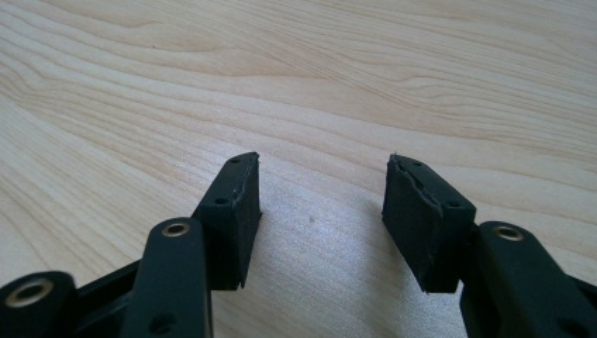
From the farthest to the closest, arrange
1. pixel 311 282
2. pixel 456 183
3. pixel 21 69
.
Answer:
pixel 21 69 > pixel 456 183 > pixel 311 282

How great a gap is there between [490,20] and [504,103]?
7.2 cm

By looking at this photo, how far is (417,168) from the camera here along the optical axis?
3.38 inches

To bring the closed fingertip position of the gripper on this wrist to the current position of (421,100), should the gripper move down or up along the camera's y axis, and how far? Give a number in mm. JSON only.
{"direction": "up", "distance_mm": 41}

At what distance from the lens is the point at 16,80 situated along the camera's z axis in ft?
0.478

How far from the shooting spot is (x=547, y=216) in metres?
0.111

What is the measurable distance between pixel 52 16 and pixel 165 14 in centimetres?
6.5

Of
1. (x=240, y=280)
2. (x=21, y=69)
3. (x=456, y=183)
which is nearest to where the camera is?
(x=240, y=280)

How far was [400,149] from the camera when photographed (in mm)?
127

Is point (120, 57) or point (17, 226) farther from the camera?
point (120, 57)

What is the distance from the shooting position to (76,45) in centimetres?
16.2

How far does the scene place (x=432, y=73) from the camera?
6.07 inches

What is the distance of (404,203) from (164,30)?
16.2 centimetres

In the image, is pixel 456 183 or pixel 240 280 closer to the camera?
pixel 240 280

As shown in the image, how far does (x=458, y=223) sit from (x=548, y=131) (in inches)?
4.09

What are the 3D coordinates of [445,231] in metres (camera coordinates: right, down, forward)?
(0.033, 0.014, 0.068)

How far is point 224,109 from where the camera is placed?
13.8 cm

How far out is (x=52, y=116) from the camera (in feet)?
0.437

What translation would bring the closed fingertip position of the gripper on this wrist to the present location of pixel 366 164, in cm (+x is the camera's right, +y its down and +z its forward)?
(1.9, -1.1, 1.0)

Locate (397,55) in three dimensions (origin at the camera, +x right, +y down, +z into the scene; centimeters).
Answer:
(5.4, -6.1, 16.2)

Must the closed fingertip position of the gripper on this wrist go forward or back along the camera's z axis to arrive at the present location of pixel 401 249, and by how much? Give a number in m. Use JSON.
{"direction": "back", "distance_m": 0.022}

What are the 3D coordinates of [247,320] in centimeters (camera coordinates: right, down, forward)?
(-1.5, 4.4, 9.0)

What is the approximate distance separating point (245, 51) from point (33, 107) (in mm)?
101

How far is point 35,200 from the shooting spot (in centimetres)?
11.0

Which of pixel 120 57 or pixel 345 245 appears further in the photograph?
pixel 120 57

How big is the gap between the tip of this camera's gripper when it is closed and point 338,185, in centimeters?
0.8

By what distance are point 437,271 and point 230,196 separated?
52 millimetres
